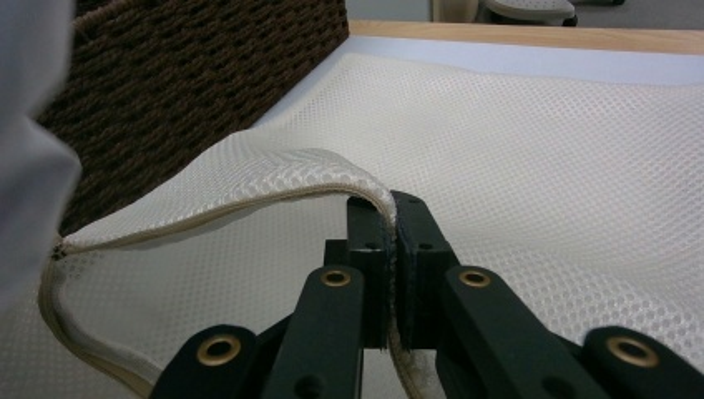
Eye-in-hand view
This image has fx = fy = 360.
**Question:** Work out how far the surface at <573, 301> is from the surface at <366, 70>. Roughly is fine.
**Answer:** 26 centimeters.

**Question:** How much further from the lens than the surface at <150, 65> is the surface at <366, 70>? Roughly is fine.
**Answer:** 10 centimeters.

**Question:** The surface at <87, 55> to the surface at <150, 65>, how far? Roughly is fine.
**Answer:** 4 centimeters.

